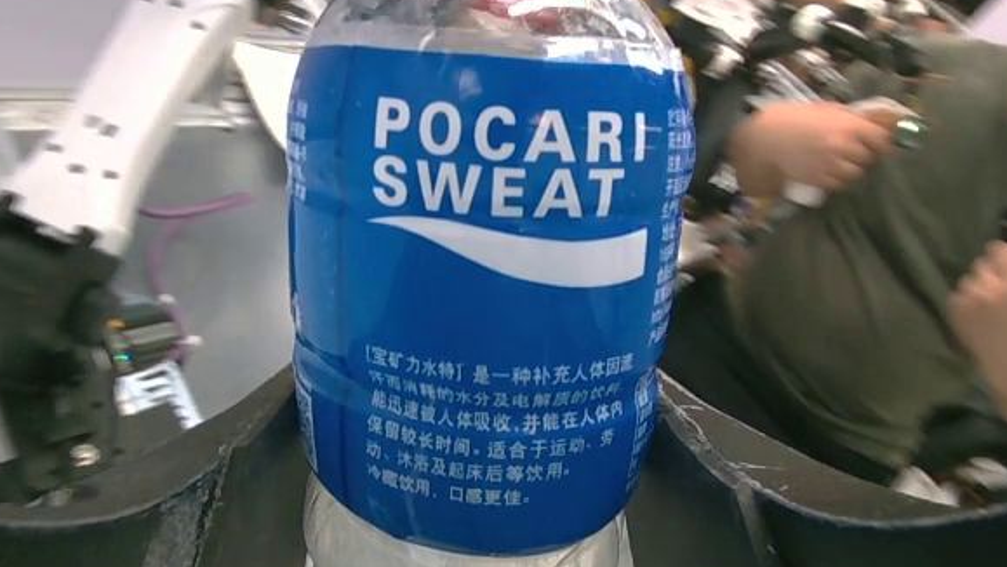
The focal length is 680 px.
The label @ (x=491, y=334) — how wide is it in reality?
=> 2.1 inches
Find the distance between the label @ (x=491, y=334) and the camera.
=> 3.4 inches
